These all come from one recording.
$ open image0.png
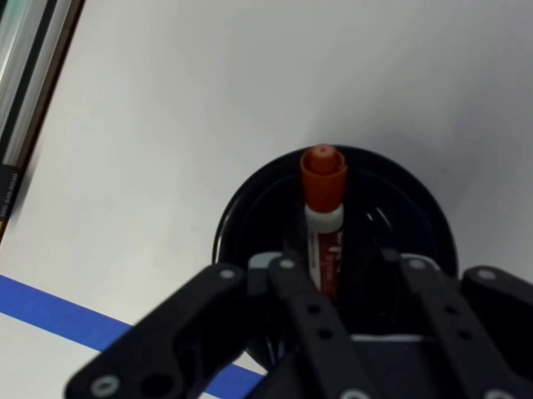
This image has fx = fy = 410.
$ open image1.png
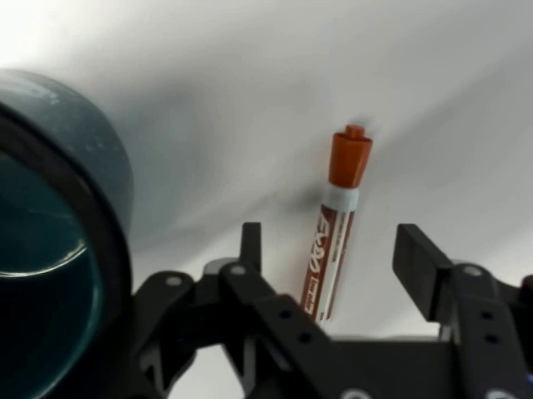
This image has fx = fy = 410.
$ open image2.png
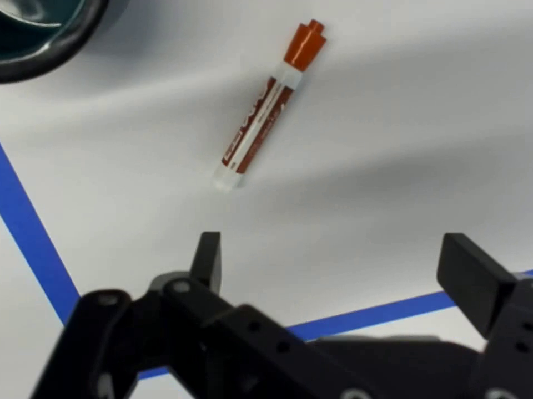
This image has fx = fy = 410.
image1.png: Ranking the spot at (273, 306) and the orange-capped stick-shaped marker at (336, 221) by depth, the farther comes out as the orange-capped stick-shaped marker at (336, 221).
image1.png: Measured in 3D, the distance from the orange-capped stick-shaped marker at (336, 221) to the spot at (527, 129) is 0.13 m.
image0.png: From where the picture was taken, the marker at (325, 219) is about 0.17 m away.
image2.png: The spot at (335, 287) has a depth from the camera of 0.35 m.
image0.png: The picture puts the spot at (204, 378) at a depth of 0.11 m.
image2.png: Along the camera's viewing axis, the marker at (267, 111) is 0.26 m out.
